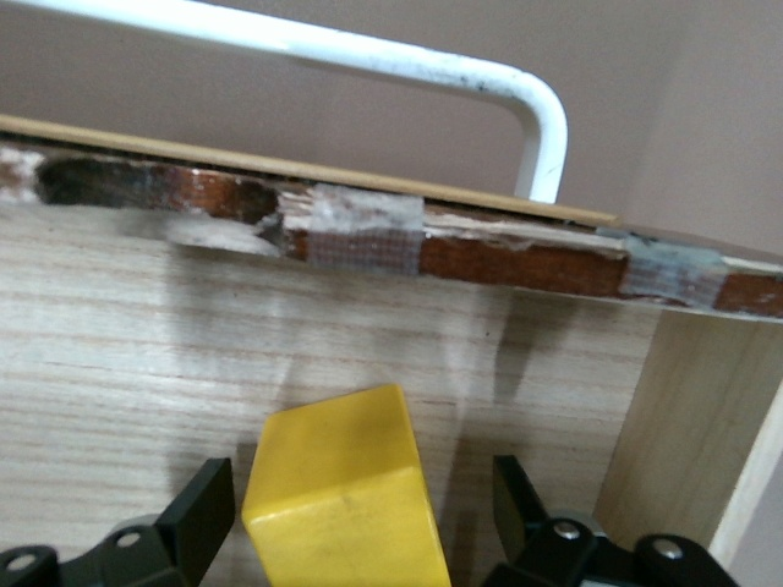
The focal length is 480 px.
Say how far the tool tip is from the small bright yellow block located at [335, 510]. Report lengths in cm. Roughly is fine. 4 cm.
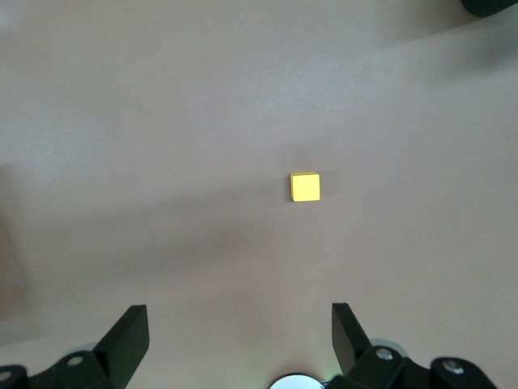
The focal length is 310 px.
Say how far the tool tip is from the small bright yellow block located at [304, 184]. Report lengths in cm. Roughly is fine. 44 cm.
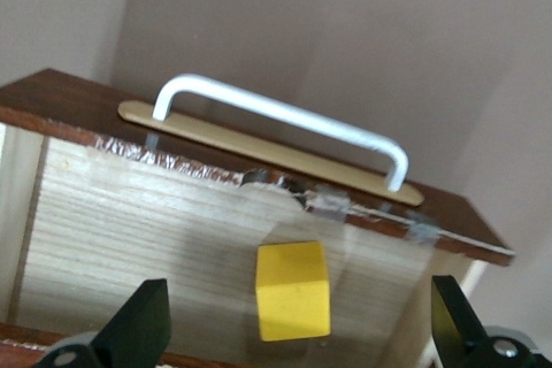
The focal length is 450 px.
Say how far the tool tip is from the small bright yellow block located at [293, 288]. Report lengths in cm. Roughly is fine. 14 cm.
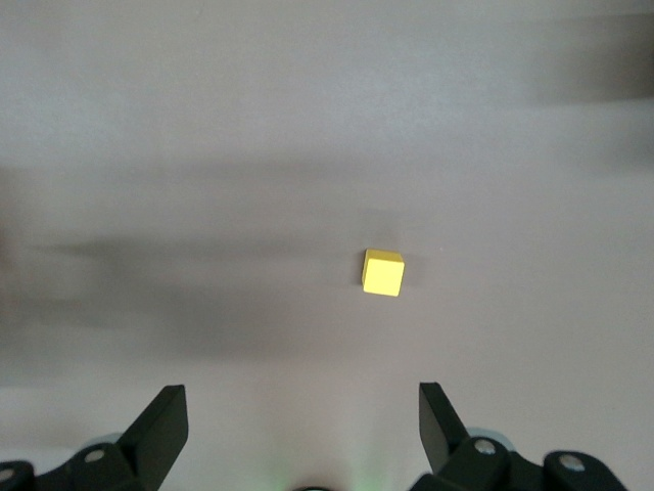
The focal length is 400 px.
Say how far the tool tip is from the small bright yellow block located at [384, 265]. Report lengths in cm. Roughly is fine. 39 cm.
